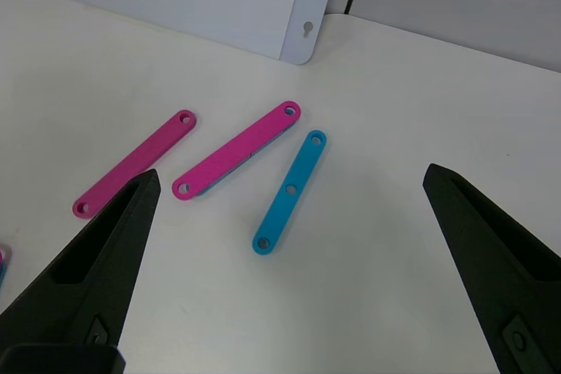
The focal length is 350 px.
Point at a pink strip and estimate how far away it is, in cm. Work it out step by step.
Pixel: (178, 125)
Edges: (76, 215), (193, 113)
Apparent span = sqrt((193 - 76)^2 + (215 - 113)^2) = 155 px
True span: about 12.8 cm
Distance = focal length * true span / apparent span = 350 * 12.8 / 155 = 28.9 cm
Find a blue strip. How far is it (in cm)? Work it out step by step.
Pixel: (280, 211)
Edges: (258, 253), (321, 131)
Apparent span = sqrt((321 - 258)^2 + (253 - 131)^2) = 137 px
True span: about 11.8 cm
Distance = focal length * true span / apparent span = 350 * 11.8 / 137 = 30.1 cm
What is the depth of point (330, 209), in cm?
29.2
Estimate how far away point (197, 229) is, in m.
0.284
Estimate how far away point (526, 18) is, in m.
0.299
